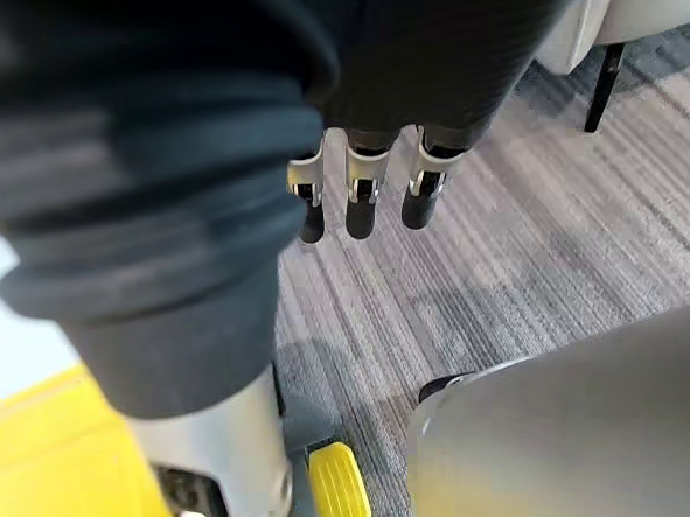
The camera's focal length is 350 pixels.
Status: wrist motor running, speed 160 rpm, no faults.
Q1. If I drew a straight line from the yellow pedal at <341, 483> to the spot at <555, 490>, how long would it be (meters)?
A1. Around 0.494 metres, point to point.

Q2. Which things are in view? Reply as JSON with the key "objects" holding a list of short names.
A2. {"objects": ["robot fingers", "black ribbed sleeve", "silver metal cylinder", "yellow ridged part", "yellow surface", "striped grey floor", "black furniture leg", "pale seat", "smooth grey rounded object"]}

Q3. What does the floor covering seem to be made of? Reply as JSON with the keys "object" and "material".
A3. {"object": "floor covering", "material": "carpet"}

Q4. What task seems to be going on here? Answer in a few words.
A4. No clear task; the hand is empty

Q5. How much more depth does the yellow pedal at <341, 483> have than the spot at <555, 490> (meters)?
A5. About 0.413 metres further away.

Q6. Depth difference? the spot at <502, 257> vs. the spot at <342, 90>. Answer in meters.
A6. 0.517 metres farther.

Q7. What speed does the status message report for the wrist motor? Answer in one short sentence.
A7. The wrist motor is running at 160 rpm.

